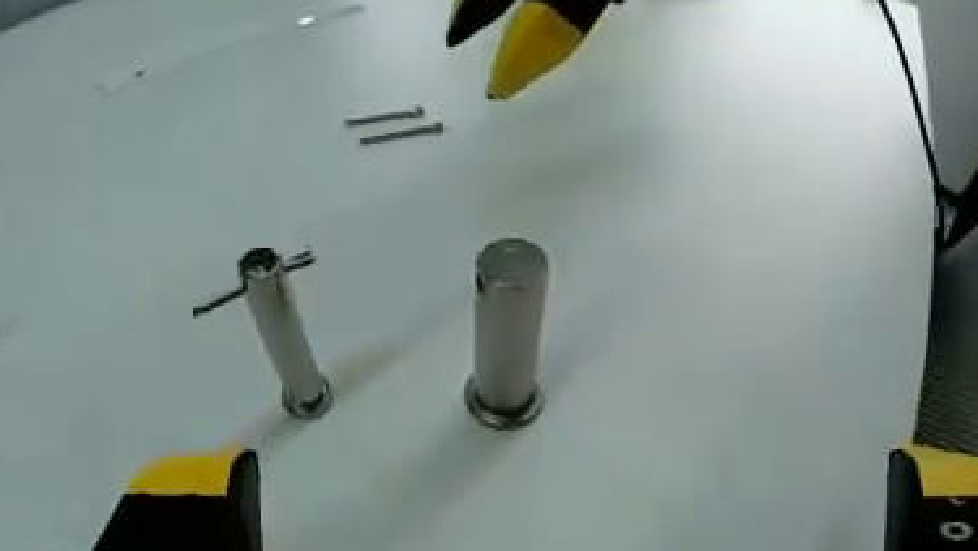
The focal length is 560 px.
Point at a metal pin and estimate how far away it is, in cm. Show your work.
Pixel: (512, 270)
Endpoints: (475, 332), (541, 335)
Size in the image = √((541 − 475)² + (335 − 332)²) = 66 px
Real size ≈ 1.8 cm
Distance = focal length × real size ÷ size in the image = 560 × 1.8 ÷ 66 = 15.3 cm
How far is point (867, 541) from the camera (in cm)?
14.4
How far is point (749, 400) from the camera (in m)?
0.193
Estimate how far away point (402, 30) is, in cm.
48.4
